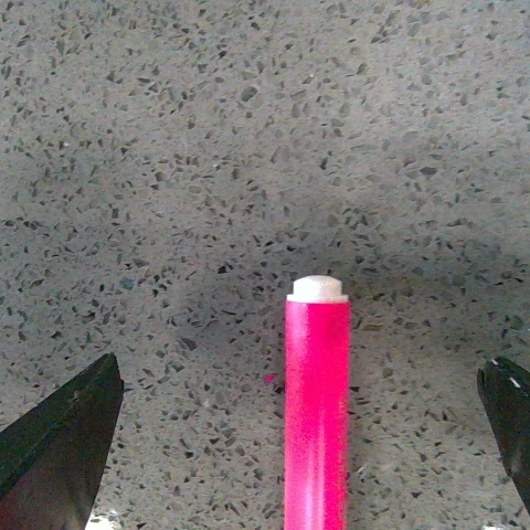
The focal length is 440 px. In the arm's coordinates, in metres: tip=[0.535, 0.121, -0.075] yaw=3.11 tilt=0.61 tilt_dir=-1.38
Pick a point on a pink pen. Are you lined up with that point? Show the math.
Pink pen: at (317, 314)
Going straight down, the gripper lands at: (293, 366)
Gap right in the image ≈ 0.006 m
Gap up in the image ≈ 0.012 m
Image right, in the arm's axes = (cos(yaw), sin(yaw)) = (cos(3.11), sin(3.11)) = (-1.000, 0.032)
Image up, in the arm's axes = (-sin(yaw), cos(yaw)) = (-0.032, -1.000)
Move = gap right * image right + gap up * image up = 0.006 * (-1.000, 0.032) + 0.012 * (-0.032, -1.000) = (-0.006, -0.012) m
New position = tip + move = (0.535, 0.121) + (-0.006, -0.012) = (0.529, 0.109) m
Distance to move = sqrt((-0.006)^2 + (-0.012)^2) = 0.013 m
Lined up (within 0.02 m)? 0.013 < 0.02, so yes
